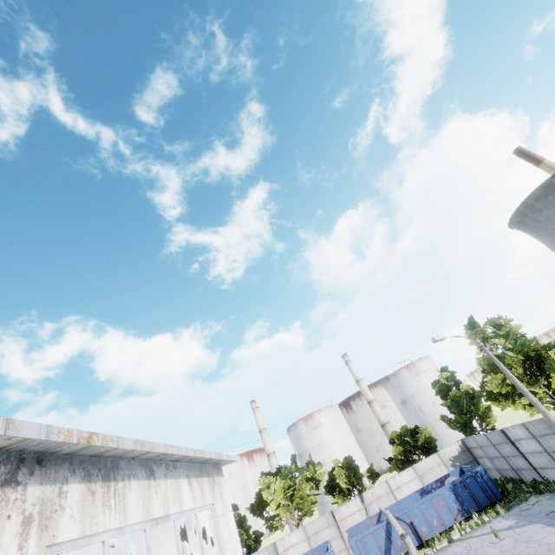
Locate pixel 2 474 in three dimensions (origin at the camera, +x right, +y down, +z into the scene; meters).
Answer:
(-3.09, 2.21, 3.11)

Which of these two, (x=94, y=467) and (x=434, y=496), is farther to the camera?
(x=434, y=496)

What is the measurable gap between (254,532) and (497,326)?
3325cm

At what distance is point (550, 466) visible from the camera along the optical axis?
732 inches

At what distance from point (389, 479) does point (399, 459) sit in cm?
370

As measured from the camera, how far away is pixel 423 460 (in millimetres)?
28047

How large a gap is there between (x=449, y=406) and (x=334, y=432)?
3168 centimetres

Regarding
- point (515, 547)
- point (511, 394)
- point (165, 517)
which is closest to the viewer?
point (165, 517)

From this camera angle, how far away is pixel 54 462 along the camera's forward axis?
148 inches

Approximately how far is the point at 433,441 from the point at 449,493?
37.6 feet

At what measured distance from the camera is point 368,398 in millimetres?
59500

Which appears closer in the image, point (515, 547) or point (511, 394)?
point (515, 547)

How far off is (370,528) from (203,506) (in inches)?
810

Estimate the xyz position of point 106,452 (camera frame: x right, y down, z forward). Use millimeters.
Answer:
(-2741, 2797, 4441)

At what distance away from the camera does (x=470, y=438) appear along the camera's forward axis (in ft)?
88.1

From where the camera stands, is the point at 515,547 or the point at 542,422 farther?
the point at 542,422

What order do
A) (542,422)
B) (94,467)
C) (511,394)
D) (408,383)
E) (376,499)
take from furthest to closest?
1. (408,383)
2. (376,499)
3. (511,394)
4. (542,422)
5. (94,467)

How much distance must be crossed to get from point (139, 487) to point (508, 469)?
30.7m

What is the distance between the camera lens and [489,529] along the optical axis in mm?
17438

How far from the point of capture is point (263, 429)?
6028 cm

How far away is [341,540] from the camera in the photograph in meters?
25.8

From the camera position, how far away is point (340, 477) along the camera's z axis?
93.6ft

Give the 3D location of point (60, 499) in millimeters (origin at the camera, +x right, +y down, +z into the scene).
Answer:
(-2836, 2893, 3623)
